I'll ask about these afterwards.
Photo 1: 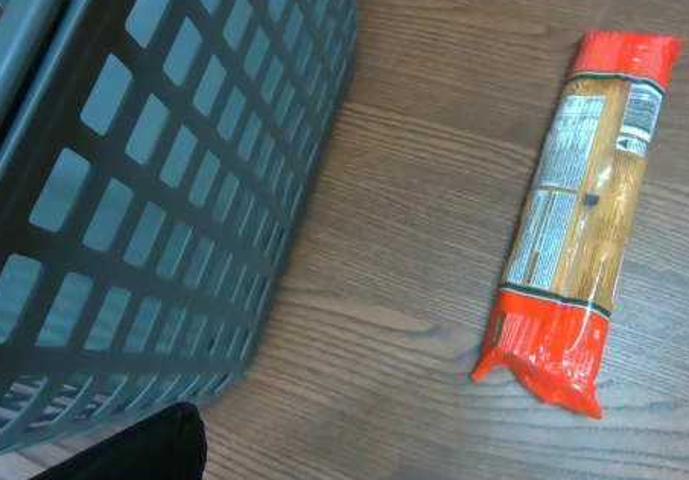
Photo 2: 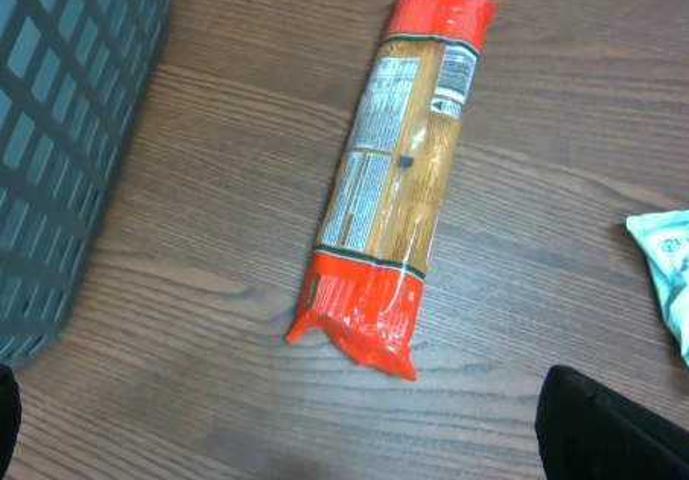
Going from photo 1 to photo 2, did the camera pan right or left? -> right
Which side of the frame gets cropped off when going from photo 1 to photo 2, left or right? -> left
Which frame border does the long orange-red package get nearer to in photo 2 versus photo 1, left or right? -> left
